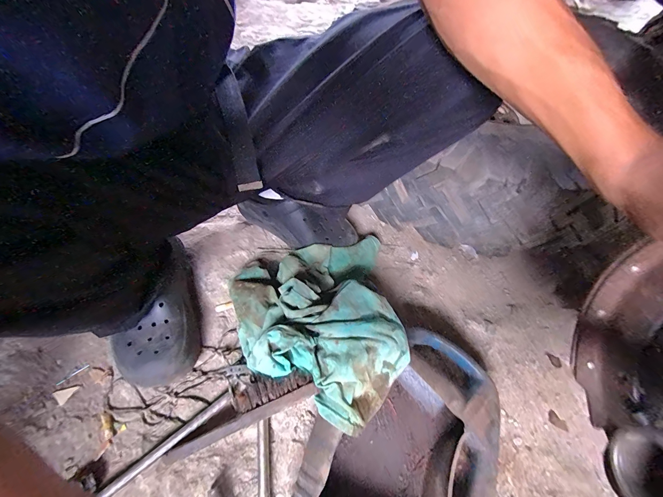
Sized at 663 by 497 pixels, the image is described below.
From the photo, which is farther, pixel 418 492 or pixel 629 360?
pixel 418 492

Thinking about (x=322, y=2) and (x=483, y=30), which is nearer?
(x=483, y=30)

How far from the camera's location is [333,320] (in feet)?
1.449

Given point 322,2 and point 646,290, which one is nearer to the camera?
point 646,290

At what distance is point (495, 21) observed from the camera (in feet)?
0.746

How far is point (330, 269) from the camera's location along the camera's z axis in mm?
549

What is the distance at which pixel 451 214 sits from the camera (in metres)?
0.515

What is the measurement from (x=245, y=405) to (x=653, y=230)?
0.459 meters

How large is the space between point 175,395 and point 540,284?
67.3 centimetres

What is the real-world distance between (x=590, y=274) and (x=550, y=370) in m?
0.176

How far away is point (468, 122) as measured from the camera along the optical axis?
0.333 m

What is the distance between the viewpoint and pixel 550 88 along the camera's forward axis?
210mm

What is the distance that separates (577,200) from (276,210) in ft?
1.563

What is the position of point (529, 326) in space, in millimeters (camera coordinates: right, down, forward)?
(356, 141, 558)

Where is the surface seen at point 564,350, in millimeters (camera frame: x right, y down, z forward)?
(400, 175, 530)

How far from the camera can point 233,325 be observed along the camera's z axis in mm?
542

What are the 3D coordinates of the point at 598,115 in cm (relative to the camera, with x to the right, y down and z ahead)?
(16.5, -8.2, 19.1)

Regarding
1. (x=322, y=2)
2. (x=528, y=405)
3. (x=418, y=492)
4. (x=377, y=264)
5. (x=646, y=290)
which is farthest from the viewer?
(x=322, y=2)

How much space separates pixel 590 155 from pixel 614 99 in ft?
0.108

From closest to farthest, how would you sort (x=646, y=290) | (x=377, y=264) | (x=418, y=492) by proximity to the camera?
(x=646, y=290) < (x=418, y=492) < (x=377, y=264)

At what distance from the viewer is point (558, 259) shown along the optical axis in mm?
567

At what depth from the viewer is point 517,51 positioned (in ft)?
0.729

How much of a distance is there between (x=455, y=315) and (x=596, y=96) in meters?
0.436
